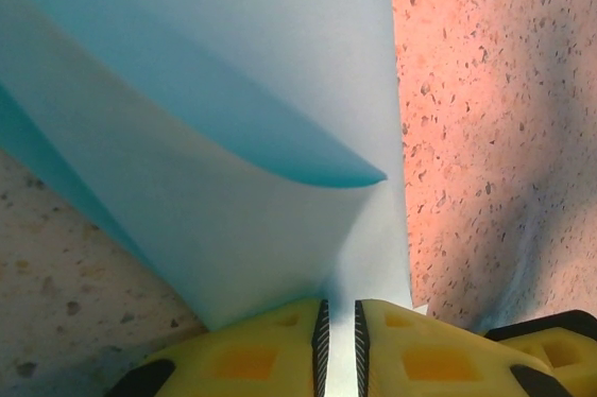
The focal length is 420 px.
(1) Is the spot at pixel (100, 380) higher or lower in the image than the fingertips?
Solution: lower
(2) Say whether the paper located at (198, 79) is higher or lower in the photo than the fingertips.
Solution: higher
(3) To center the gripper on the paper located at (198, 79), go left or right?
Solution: left
